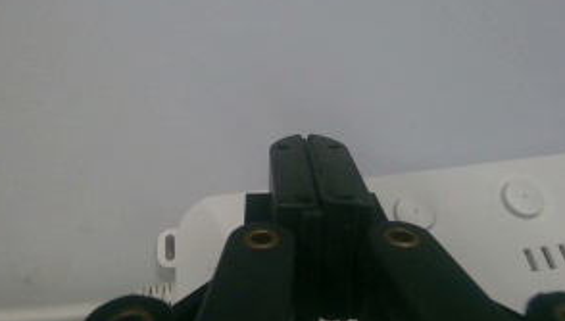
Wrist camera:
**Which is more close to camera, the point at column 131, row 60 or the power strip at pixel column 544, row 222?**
power strip at pixel column 544, row 222

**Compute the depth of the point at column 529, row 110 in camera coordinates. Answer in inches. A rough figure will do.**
9

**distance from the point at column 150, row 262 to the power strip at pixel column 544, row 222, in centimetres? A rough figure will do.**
15

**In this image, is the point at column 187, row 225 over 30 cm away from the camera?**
no

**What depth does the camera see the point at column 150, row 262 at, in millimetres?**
176

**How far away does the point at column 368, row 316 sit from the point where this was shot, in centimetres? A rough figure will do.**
7

